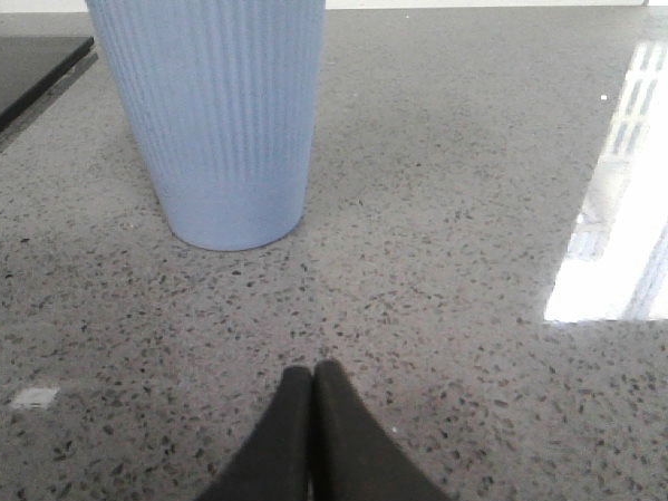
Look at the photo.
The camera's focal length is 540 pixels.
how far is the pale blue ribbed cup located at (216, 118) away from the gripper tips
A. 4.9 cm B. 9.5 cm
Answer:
B. 9.5 cm
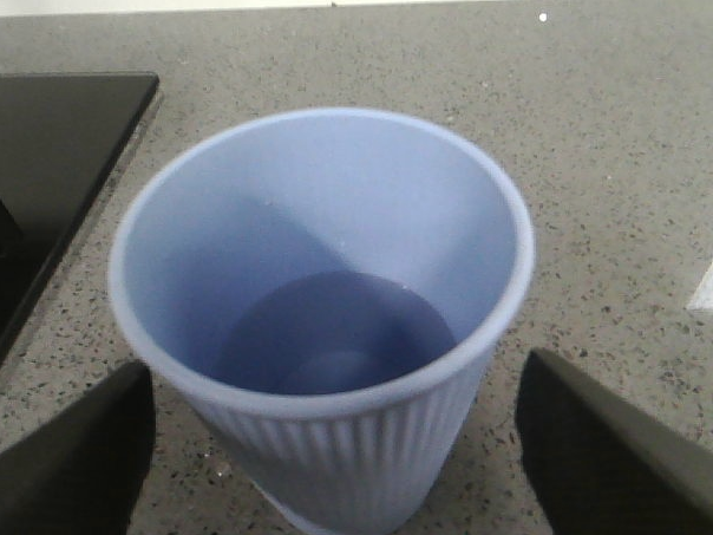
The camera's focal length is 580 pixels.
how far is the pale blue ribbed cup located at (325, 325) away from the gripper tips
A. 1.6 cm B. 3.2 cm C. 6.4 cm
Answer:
C. 6.4 cm
